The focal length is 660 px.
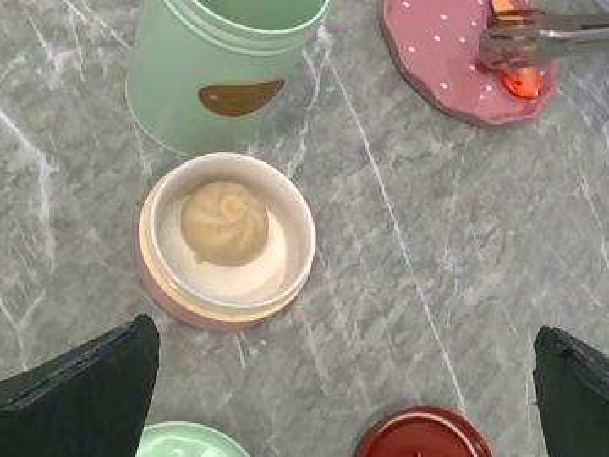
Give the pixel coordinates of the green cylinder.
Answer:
(229, 12)

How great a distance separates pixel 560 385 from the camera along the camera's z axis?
124mm

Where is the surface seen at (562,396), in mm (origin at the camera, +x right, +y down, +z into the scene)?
(50, 33, 123)

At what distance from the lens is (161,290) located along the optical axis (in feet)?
1.402

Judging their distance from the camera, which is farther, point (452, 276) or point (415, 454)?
point (452, 276)

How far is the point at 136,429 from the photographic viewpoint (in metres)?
0.140

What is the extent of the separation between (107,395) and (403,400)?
0.398 metres

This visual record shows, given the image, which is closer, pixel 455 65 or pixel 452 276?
pixel 452 276

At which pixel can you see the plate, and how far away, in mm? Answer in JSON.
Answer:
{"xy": [449, 21], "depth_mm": 647}

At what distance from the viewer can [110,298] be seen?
451mm

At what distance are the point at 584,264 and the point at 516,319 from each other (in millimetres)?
107

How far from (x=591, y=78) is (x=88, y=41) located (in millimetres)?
514

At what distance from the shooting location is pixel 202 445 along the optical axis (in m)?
0.408

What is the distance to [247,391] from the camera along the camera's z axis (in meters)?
0.457

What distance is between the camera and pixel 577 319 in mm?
579

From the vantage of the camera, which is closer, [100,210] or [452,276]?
[100,210]

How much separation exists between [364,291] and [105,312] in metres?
0.190

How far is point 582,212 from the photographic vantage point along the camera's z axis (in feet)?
2.071

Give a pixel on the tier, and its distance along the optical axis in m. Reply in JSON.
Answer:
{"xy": [274, 271], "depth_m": 0.469}

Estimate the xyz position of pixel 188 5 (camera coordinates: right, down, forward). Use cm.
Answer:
(-6.2, -12.1, 37.4)
